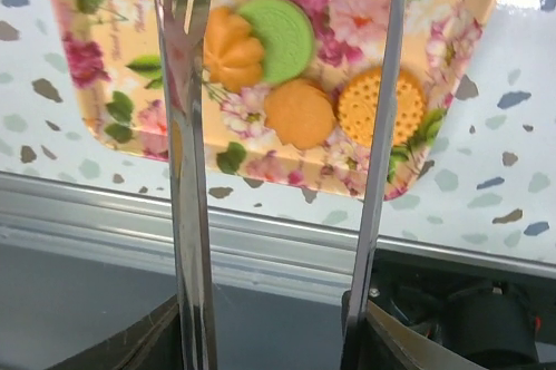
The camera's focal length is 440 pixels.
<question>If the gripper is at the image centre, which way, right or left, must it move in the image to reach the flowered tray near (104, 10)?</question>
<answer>left</answer>
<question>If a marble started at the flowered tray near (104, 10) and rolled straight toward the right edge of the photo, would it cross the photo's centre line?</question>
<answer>yes</answer>
